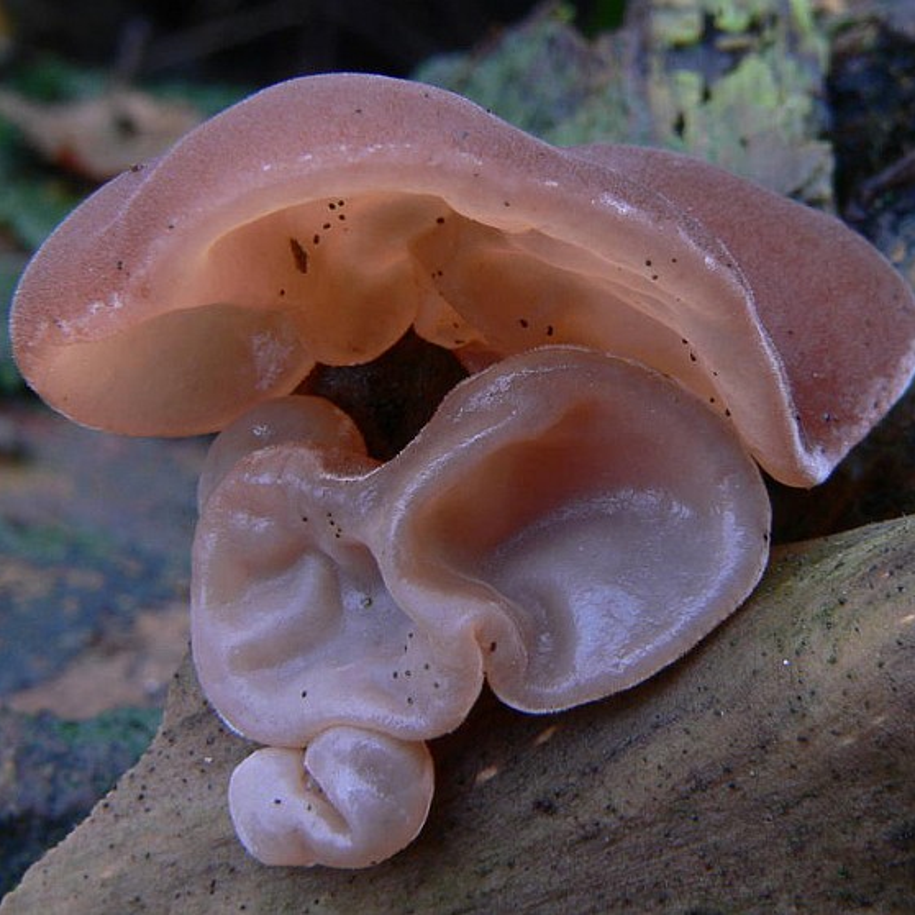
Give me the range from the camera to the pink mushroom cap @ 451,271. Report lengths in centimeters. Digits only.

12.0

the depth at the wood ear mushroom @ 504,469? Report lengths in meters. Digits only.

0.119

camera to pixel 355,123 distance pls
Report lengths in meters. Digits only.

0.103

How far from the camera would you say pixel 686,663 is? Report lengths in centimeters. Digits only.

11.8

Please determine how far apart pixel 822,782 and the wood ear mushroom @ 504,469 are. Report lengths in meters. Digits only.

0.029

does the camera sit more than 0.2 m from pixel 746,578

No.

